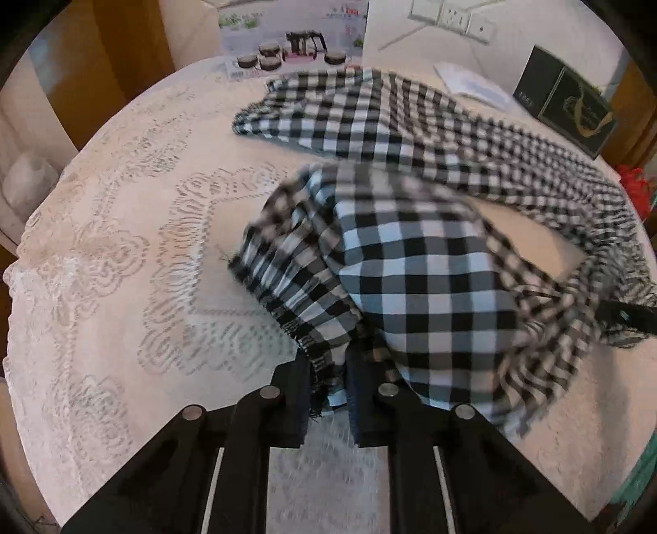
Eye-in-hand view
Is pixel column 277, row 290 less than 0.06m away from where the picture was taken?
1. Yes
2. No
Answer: 2. No
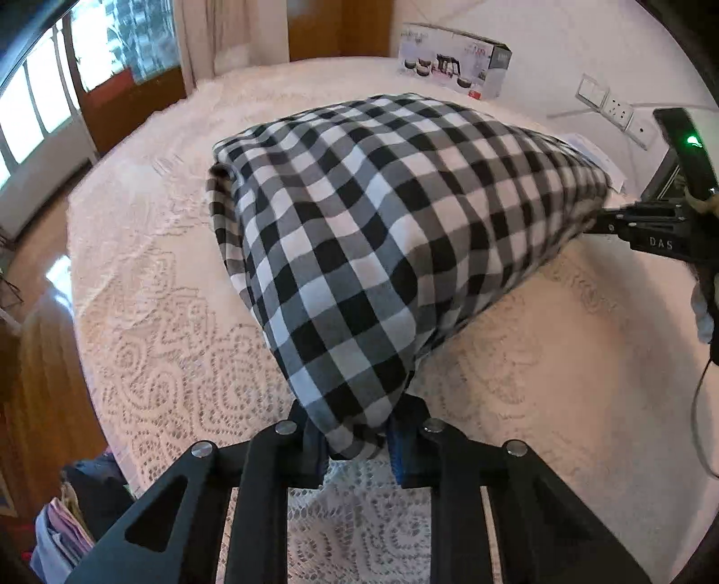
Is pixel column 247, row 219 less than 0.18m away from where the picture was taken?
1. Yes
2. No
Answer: 1. Yes
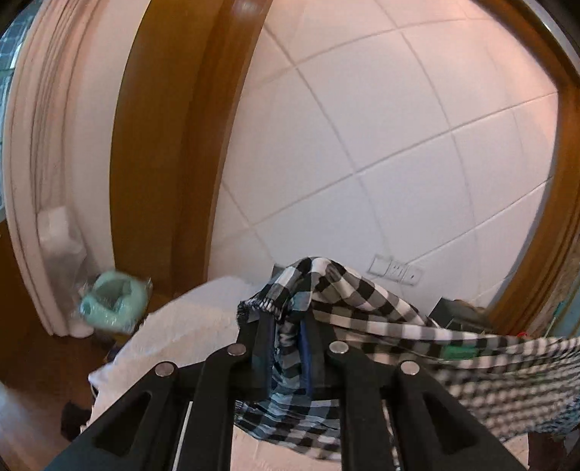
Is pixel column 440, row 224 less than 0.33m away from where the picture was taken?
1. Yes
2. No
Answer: 2. No
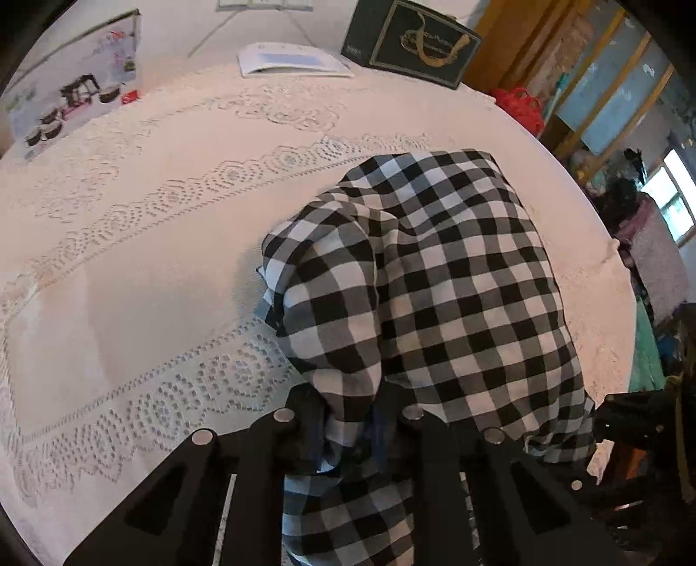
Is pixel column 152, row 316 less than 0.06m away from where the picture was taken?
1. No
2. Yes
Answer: 1. No
